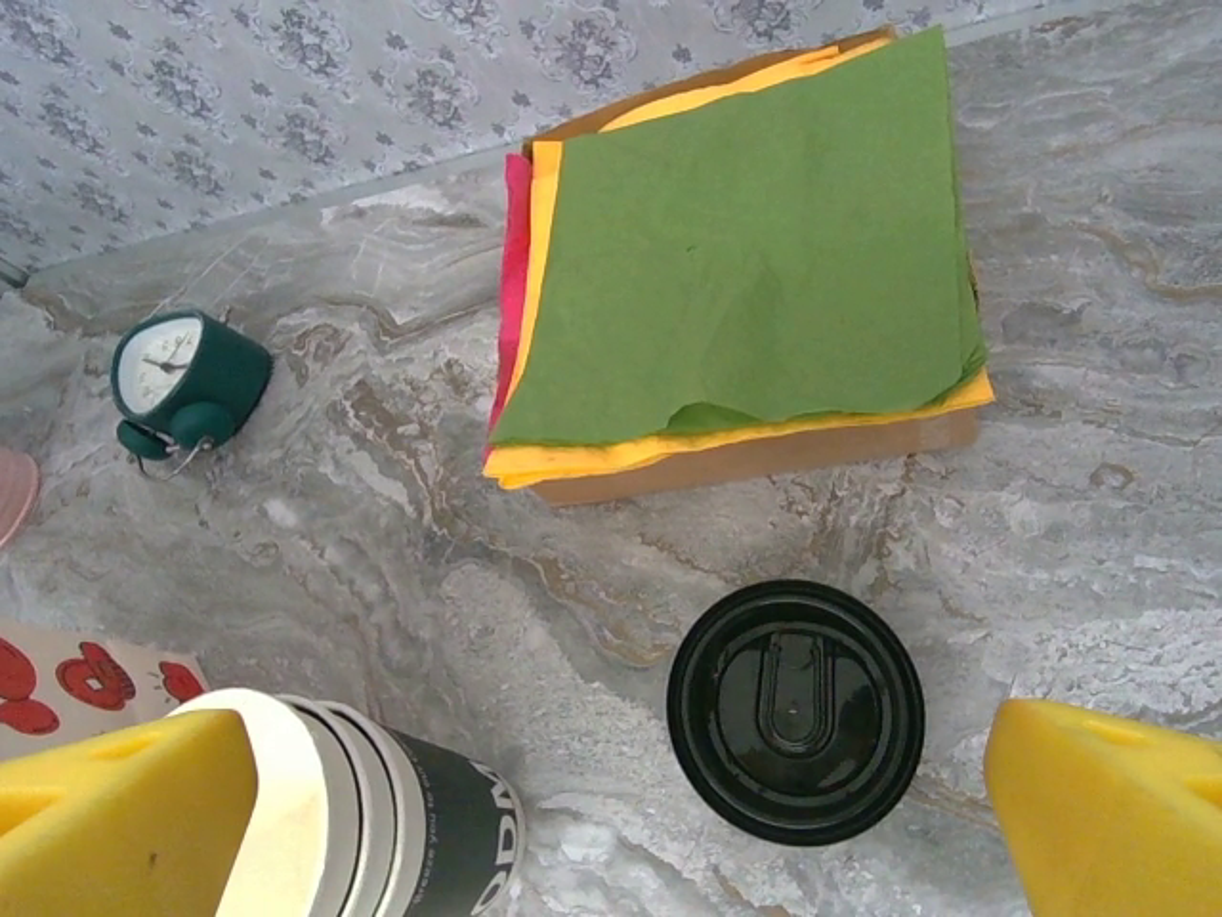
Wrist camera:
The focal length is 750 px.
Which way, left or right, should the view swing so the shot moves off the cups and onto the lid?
Right
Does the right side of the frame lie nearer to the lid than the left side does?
Yes
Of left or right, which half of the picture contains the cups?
Left
